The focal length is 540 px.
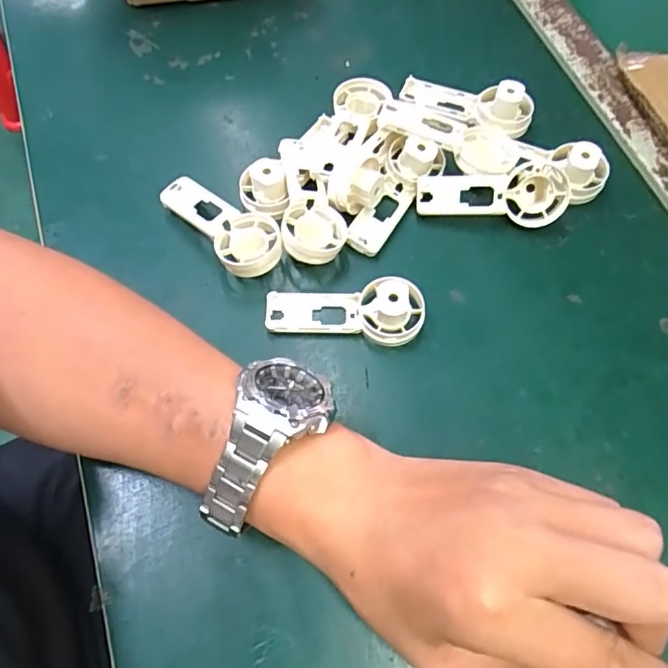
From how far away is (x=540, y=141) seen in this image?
1.241 ft

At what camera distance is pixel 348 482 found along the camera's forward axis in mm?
237

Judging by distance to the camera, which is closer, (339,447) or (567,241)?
(339,447)

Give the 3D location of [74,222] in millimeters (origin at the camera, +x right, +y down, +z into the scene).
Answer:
(-172, -74, 357)

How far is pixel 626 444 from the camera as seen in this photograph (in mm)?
301

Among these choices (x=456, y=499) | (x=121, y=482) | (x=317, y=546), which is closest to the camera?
(x=456, y=499)

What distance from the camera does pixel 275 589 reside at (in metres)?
0.269

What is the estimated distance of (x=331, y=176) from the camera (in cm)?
33.5

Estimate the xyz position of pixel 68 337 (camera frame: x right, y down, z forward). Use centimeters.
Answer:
(-12.5, 0.2, 25.4)

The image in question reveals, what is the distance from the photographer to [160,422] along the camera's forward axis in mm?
246

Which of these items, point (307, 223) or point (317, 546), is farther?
point (307, 223)

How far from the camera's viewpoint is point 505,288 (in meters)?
0.337

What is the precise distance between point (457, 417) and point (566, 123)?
23.7 cm

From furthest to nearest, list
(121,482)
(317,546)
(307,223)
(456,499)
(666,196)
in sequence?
(666,196) > (307,223) > (121,482) > (317,546) > (456,499)

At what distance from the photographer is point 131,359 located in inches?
10.02

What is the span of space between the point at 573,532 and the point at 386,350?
0.157 meters

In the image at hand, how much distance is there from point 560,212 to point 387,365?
15.1cm

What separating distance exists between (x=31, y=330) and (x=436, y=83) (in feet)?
1.042

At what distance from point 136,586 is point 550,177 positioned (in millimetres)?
334

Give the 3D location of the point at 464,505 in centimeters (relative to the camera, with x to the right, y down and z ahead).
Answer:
(5.0, 6.6, 20.7)

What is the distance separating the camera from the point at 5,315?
0.251 meters

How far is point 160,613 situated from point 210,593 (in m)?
0.025

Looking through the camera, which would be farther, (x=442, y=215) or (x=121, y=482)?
(x=442, y=215)
